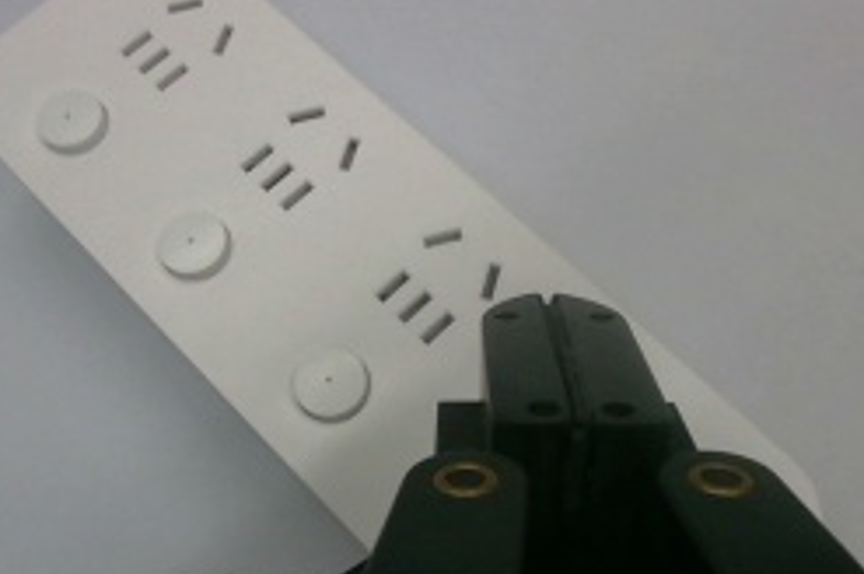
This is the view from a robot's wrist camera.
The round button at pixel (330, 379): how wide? 15 millimetres
